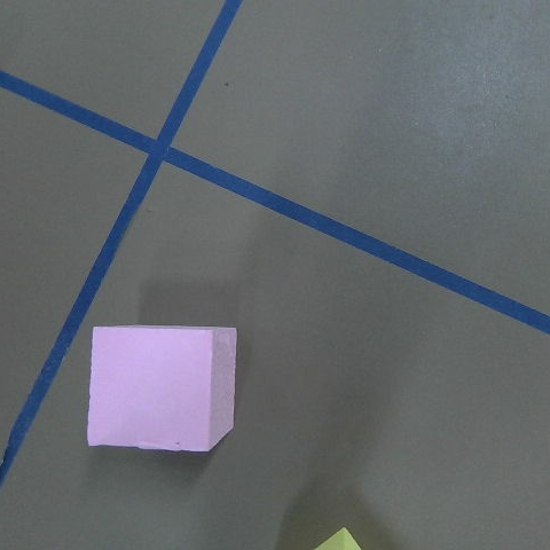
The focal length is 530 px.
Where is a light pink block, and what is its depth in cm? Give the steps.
Position in the image: (163, 380)
Edge pixels: (159, 448), (163, 327)
Size in the image = sqrt((163 - 159)^2 + (448 - 327)^2) = 121 px
True size ≈ 6.0 cm
Depth = focal length * true size / size in the image = 530 * 6.0 / 121 = 26.3 cm
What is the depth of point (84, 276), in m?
0.34
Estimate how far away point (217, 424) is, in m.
0.28
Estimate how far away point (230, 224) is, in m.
0.33
